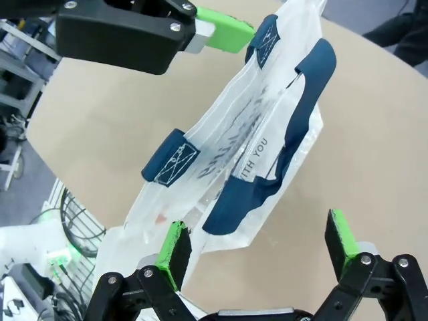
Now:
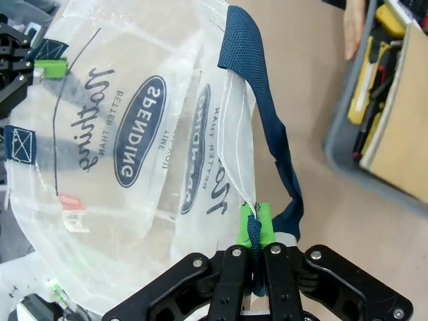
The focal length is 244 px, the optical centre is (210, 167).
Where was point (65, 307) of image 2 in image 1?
[58, 284]
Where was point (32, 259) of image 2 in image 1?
[37, 228]
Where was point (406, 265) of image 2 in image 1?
hidden
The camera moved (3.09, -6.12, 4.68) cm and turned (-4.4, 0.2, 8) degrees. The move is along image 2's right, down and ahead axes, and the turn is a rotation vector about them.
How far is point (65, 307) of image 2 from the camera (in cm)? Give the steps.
In image 1: (58, 284)
Lens distortion: too large to triangulate
Estimated depth ≈ 61.0 cm
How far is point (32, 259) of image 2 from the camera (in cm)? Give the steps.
In image 1: (37, 228)
Lens distortion: too large to triangulate
Estimated depth ≈ 56.2 cm
